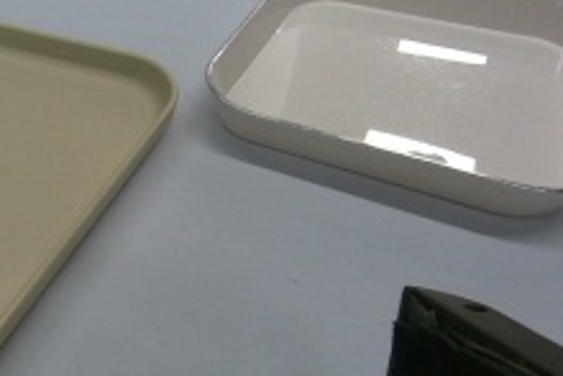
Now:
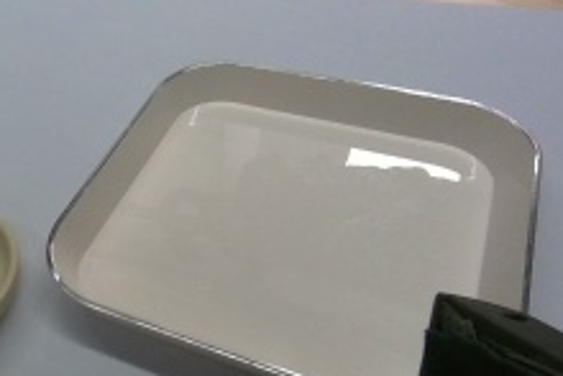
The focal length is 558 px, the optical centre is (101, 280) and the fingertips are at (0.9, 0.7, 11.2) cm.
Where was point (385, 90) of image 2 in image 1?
out of view
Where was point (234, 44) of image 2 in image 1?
out of view
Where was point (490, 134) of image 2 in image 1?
out of view
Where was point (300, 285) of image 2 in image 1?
[421, 124]
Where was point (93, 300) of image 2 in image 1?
[252, 109]
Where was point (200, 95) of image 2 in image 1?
out of view
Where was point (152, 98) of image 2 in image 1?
out of view
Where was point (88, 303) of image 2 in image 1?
[247, 111]
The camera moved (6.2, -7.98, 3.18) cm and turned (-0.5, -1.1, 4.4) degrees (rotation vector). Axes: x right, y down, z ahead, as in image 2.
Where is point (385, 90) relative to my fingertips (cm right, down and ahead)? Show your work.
Same point in image 1: out of view, so can't triangulate
Depth ≈ 23.6 cm
Right of the camera = (x − centre x) × depth / focal length = (385 − 101) × 23.6 / 558 = 12.0 cm
Down from the camera = (y − centre y) × depth / focal length = (90 − 280) × 23.6 / 558 = -8.0 cm
Offset = (right, down, depth) − fingertips = (12.0, -8.0, 23.6) − (0.9, 0.7, 11.2) = (11.1, -8.7, 12.4) cm
Between the fingers? no
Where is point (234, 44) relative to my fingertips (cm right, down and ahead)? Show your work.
Same point in image 1: out of view, so can't triangulate
Depth ≈ 30.8 cm
Right of the camera = (x − centre x) × depth / focal length = (234 − 101) × 30.8 / 558 = 7.3 cm
Down from the camera = (y − centre y) × depth / focal length = (44 − 280) × 30.8 / 558 = -13.0 cm
Offset = (right, down, depth) − fingertips = (7.3, -13.0, 30.8) − (0.9, 0.7, 11.2) = (6.4, -13.7, 19.6) cm
Between the fingers? no
